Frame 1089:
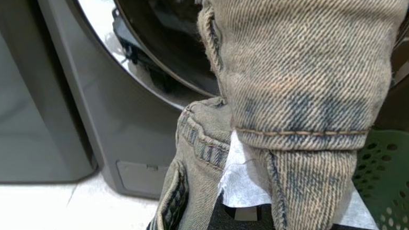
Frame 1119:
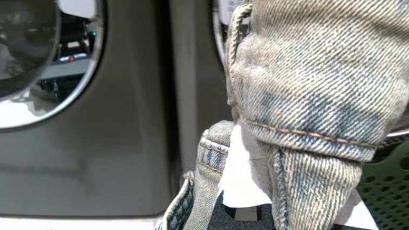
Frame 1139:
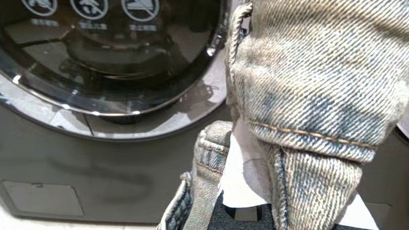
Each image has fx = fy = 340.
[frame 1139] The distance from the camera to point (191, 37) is 565 mm.
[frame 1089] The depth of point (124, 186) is 825 mm.
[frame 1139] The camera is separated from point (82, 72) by 622 mm.
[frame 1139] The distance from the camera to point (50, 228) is 871 mm.
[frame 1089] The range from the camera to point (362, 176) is 665 mm.
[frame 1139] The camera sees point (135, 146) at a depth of 698 mm.
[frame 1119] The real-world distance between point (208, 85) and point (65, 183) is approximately 427 mm.
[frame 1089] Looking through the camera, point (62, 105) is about 728 mm away.
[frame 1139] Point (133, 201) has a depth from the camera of 804 mm.
